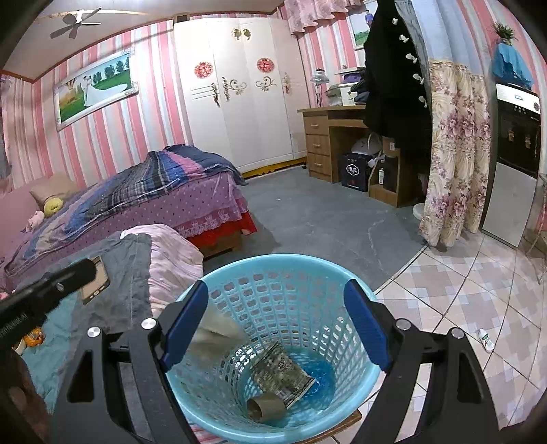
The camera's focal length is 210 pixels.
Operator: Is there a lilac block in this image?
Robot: No
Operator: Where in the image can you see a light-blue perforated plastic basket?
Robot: (293, 273)
